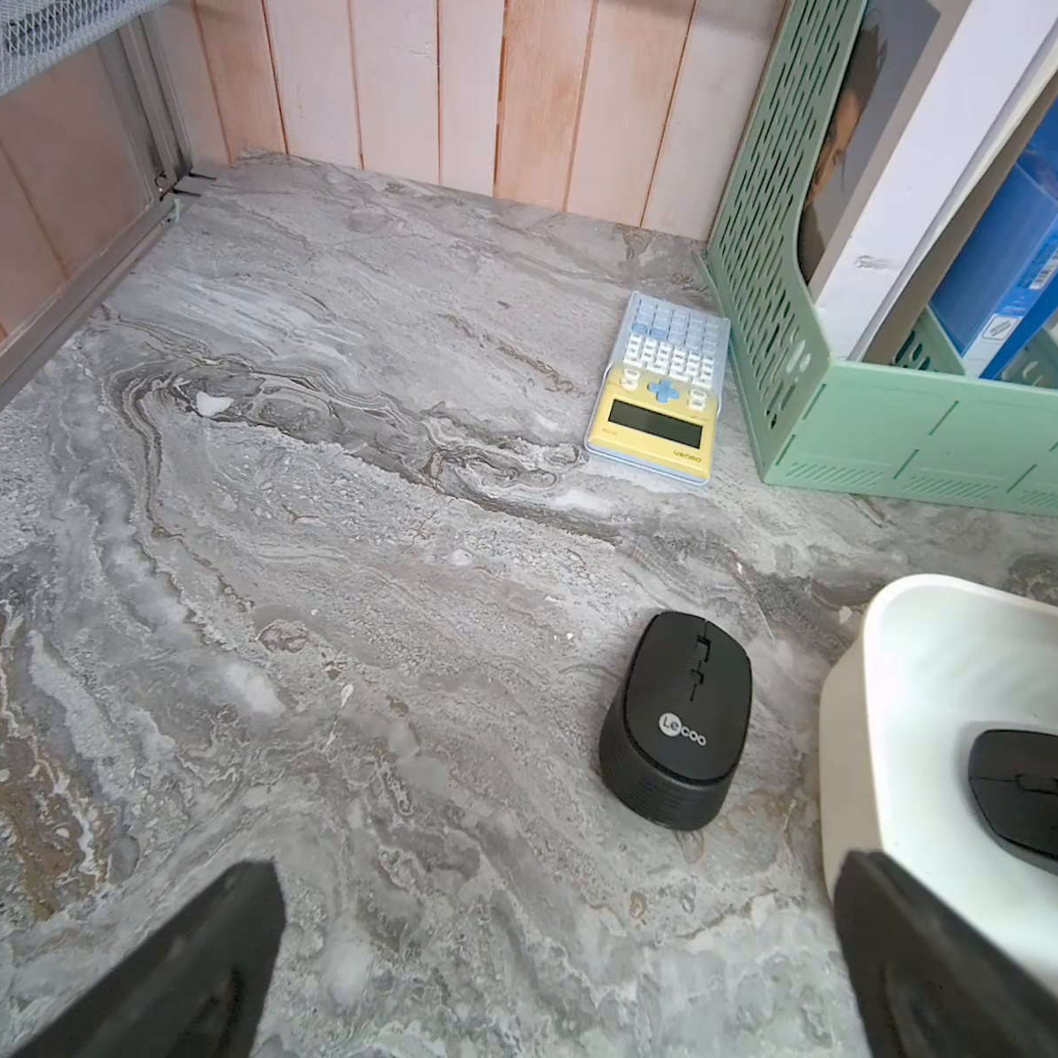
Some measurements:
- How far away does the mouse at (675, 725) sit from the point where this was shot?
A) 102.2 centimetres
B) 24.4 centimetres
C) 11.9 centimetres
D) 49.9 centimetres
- B)
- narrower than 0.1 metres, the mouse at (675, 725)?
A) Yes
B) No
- A)
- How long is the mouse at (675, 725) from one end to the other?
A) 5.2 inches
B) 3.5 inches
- B)
